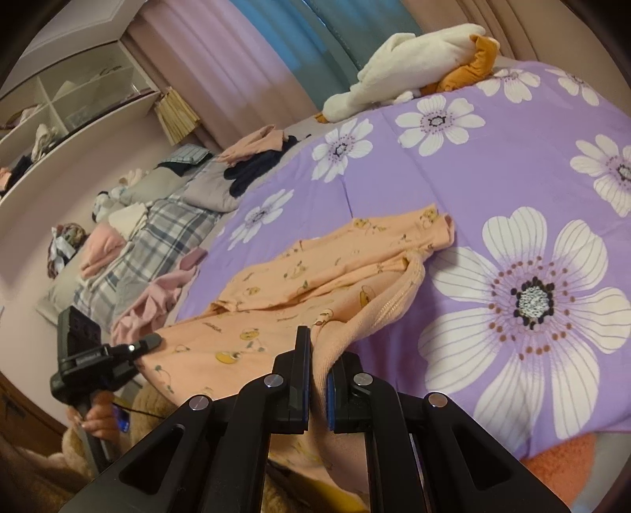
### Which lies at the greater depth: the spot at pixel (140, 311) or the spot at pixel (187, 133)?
the spot at pixel (187, 133)

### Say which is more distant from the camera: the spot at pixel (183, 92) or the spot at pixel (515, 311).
the spot at pixel (183, 92)

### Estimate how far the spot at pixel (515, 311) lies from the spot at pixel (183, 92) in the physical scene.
about 2053 mm

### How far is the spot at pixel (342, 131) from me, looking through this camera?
about 670 mm

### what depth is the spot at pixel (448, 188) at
about 324 mm

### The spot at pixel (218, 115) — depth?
about 1396 mm

